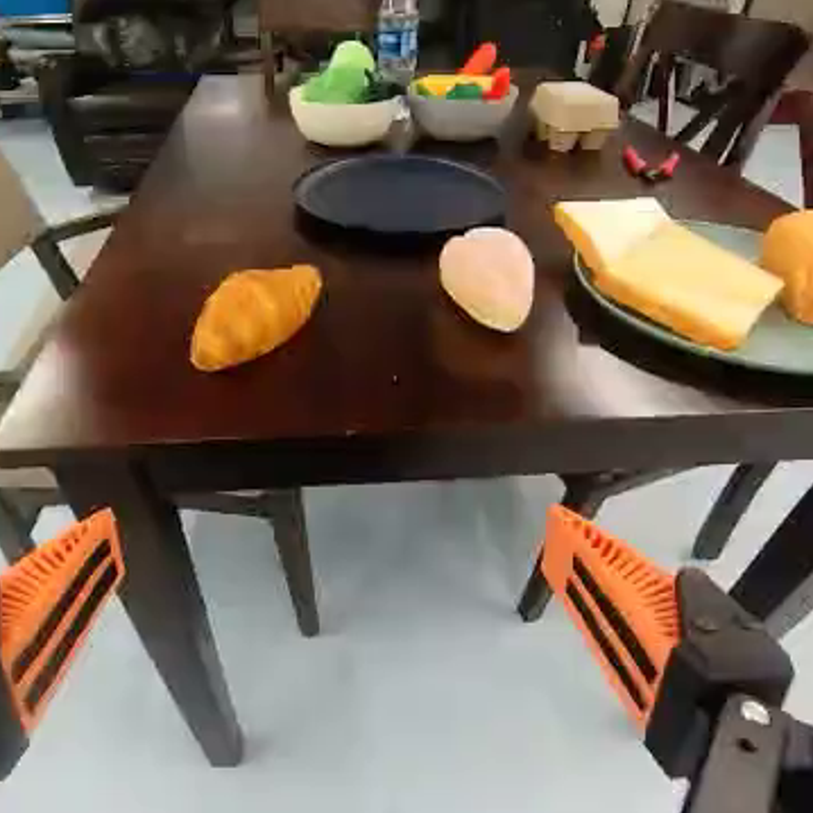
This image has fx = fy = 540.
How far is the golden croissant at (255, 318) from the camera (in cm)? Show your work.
True span ≈ 6.5 cm
Endpoints: (241, 273), (267, 353)
Span in the image = √((267 - 241)² + (353 - 273)²) = 84 px
Distance from the camera = focal length × true span / span in the image = 540 × 6.5 / 84 = 41.8 cm
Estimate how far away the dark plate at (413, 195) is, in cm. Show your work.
True span ≈ 24.8 cm
Endpoints: (295, 195), (506, 195)
Span in the image = 506 - 295 = 211 px
Distance from the camera = focal length × true span / span in the image = 540 × 24.8 / 211 = 63.5 cm
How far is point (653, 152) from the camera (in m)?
0.783
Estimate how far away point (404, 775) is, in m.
0.809
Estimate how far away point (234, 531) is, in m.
1.140
